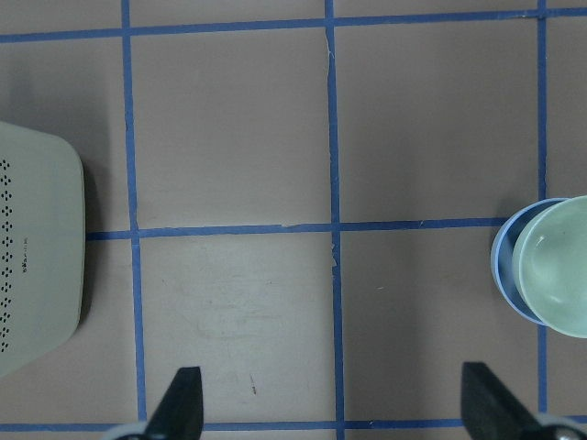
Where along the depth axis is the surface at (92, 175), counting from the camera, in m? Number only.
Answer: 0.511
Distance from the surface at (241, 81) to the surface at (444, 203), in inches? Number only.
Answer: 11.0
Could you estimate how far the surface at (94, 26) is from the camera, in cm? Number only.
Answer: 50.3
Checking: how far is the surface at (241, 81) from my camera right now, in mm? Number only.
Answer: 500
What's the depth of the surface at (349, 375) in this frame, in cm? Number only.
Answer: 51.1
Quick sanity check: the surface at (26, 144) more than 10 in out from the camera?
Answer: yes
